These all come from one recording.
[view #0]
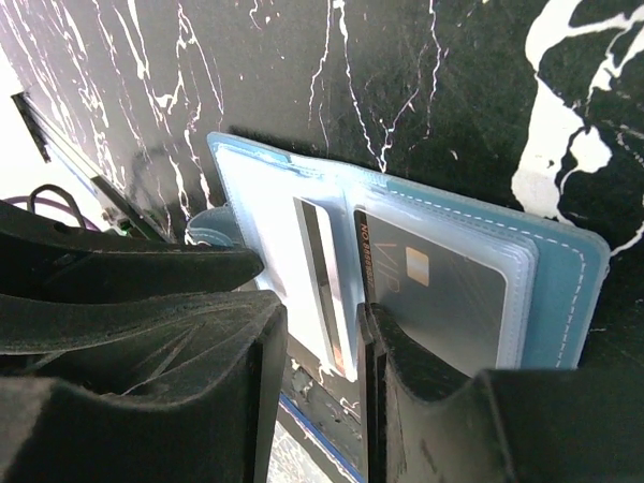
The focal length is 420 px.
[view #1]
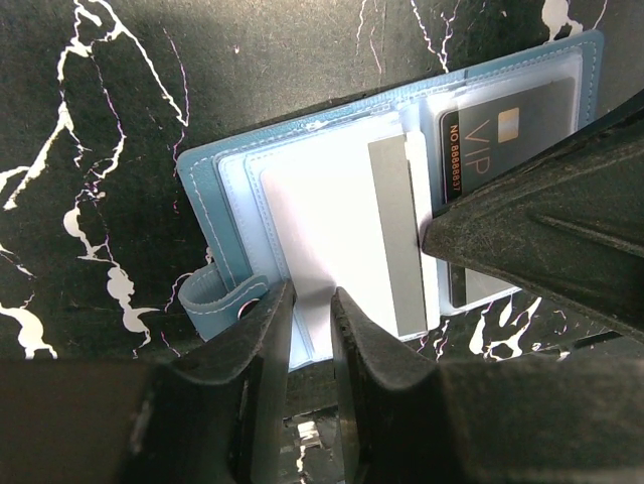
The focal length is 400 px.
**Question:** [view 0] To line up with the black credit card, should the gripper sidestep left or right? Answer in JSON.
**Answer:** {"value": "right"}

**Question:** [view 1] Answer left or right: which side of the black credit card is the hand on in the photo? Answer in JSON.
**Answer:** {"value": "left"}

